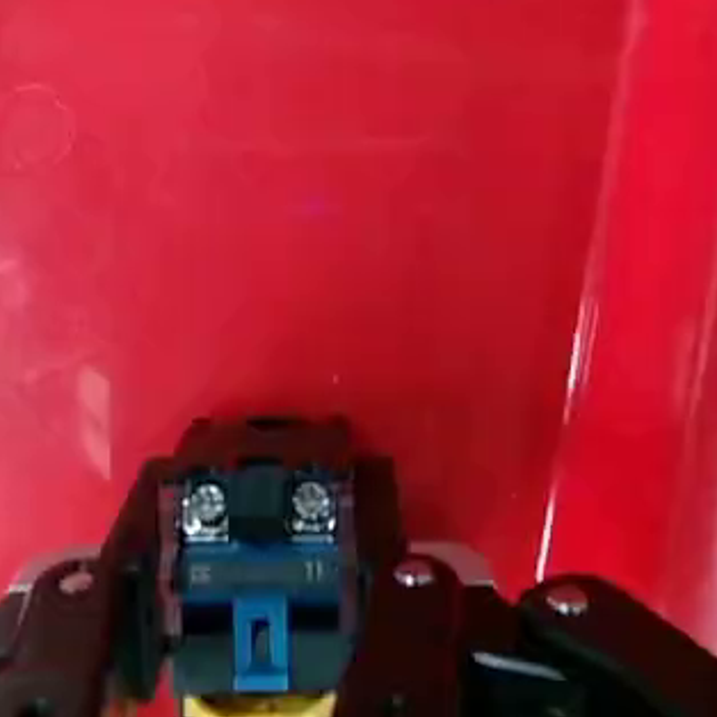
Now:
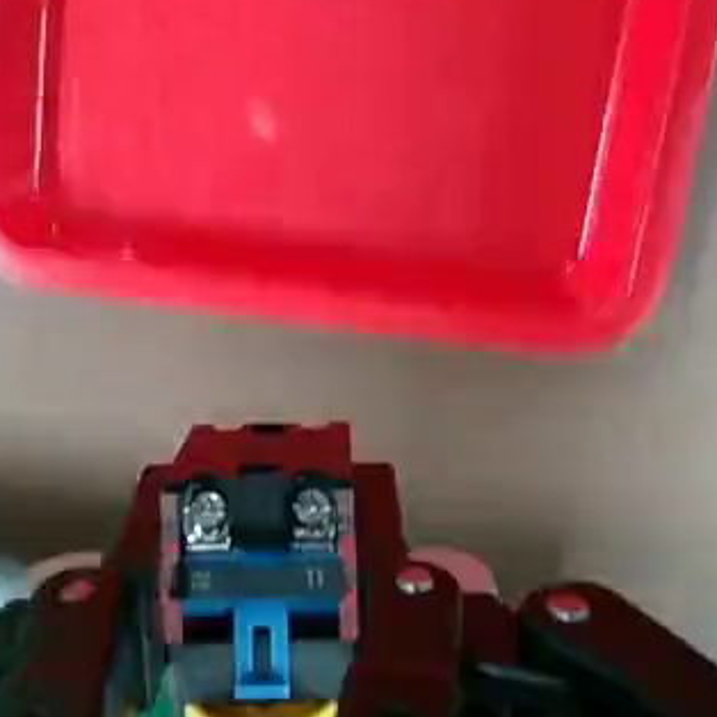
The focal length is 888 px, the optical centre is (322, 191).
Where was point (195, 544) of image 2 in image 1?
moved
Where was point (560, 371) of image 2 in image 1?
out of view
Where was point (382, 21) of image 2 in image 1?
hidden
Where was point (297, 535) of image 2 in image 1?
moved
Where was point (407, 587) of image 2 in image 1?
on the gripper
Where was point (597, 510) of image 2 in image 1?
out of view
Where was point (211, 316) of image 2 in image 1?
out of view
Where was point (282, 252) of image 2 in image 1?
out of view
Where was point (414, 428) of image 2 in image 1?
out of view
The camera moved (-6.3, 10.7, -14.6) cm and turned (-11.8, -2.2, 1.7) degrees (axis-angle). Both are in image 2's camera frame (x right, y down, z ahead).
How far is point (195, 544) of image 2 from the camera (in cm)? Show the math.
In image 1: it moved, so can't triangulate
Depth ≈ 13.0 cm
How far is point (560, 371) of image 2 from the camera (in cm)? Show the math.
In image 1: out of view, so can't triangulate
Depth ≈ 35.6 cm
